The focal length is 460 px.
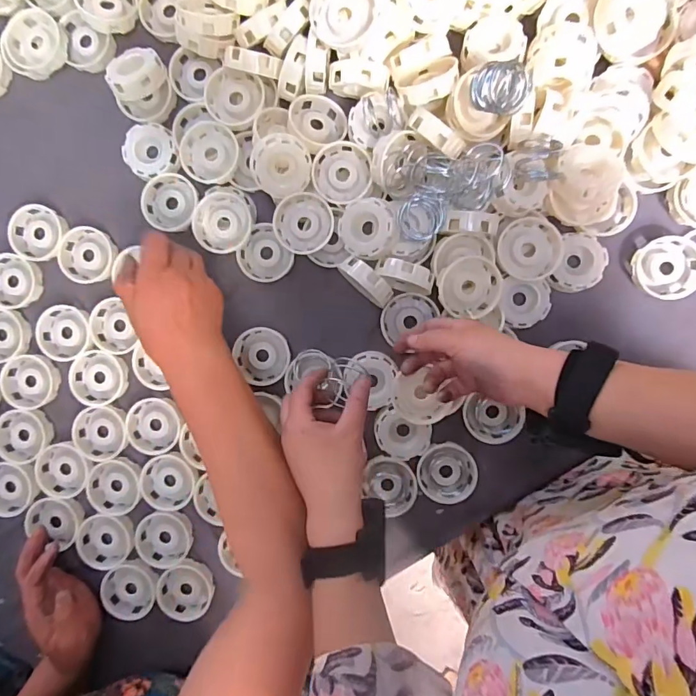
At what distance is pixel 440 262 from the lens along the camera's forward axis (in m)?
0.452

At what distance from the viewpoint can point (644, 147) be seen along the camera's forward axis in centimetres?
42.9

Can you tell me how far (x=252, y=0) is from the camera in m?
0.423

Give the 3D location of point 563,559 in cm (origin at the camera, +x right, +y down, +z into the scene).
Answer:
(12.2, 11.9, 27.3)

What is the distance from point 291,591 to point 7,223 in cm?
48.9

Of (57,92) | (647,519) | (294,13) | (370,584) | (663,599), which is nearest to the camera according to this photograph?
(663,599)

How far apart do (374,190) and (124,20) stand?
32.5 cm

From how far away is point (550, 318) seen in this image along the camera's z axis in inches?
18.56

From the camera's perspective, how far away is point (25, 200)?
50.2 cm

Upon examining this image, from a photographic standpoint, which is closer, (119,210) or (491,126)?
(491,126)

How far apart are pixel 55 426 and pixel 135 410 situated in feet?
0.326

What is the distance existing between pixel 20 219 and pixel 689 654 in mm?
644

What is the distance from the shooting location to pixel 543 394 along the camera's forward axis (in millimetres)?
338

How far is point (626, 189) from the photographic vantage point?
0.447 meters

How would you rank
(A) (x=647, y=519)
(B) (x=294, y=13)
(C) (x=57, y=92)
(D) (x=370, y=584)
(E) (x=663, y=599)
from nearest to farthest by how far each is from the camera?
(E) (x=663, y=599)
(A) (x=647, y=519)
(D) (x=370, y=584)
(B) (x=294, y=13)
(C) (x=57, y=92)

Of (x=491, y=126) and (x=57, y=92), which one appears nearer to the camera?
(x=491, y=126)

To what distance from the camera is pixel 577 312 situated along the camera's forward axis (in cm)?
47.1

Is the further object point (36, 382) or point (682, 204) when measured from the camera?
point (36, 382)

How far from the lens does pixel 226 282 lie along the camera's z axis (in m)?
0.496

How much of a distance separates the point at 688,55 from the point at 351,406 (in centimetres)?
42.6

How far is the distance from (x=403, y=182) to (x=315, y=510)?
0.311 meters

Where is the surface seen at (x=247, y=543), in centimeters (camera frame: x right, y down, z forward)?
(-8.3, 15.8, 38.7)

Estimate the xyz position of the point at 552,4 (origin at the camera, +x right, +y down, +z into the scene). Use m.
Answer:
(0.192, -0.324, 0.412)
